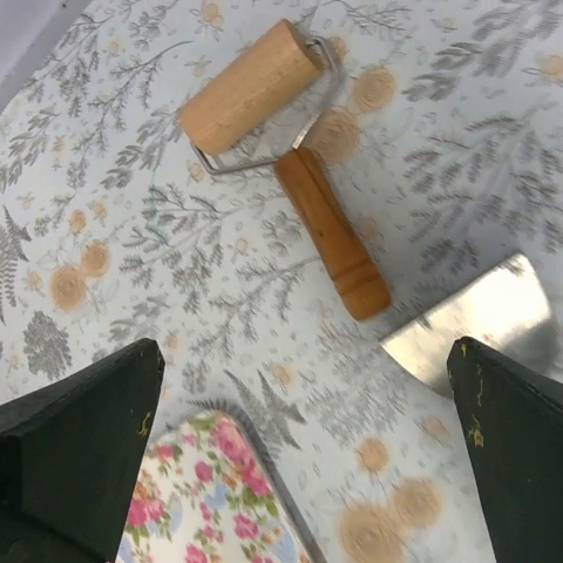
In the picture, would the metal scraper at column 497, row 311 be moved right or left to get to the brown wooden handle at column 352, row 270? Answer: Left
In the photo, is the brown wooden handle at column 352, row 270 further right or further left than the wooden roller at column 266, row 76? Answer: Right
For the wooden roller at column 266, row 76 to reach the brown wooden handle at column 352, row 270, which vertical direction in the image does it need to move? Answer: Down
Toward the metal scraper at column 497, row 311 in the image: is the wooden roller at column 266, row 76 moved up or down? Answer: Down
